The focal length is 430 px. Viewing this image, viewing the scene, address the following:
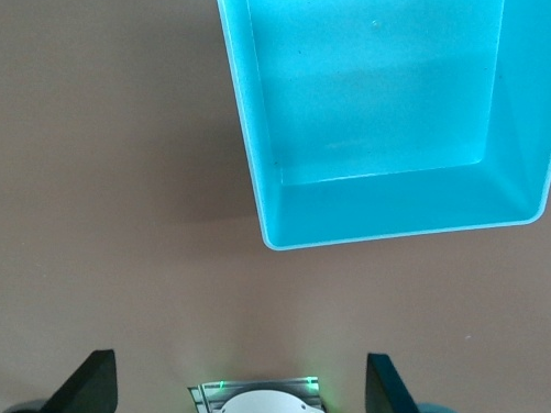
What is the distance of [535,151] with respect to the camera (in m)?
0.351

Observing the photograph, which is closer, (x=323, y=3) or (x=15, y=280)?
(x=323, y=3)

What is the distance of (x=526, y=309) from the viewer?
0.556 meters

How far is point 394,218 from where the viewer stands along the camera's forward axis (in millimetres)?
389

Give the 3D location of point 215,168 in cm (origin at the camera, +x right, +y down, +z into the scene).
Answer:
(-6.4, -4.0, 45.1)

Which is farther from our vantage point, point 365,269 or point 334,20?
point 365,269

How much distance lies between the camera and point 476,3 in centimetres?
36.7

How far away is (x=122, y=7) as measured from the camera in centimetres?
36.9

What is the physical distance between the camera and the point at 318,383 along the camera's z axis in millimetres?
639

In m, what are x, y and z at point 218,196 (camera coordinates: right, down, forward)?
(-0.063, -0.011, 0.468)

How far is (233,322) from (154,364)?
0.149 meters

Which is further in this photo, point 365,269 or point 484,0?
point 365,269

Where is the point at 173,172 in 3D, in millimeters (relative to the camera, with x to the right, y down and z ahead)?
(-109, -36, 453)

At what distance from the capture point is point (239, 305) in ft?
1.818

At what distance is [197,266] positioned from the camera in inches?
20.46

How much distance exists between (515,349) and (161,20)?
61.7 cm

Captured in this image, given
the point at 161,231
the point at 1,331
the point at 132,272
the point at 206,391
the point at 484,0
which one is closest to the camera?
the point at 484,0

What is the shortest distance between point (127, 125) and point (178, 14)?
121 mm

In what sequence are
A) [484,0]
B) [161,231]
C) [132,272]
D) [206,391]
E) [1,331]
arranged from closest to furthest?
[484,0], [161,231], [132,272], [1,331], [206,391]

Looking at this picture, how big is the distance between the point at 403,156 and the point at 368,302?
20.8cm

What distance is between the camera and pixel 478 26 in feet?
1.234

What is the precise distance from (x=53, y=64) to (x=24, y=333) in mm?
391

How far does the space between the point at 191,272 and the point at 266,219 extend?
0.201 meters
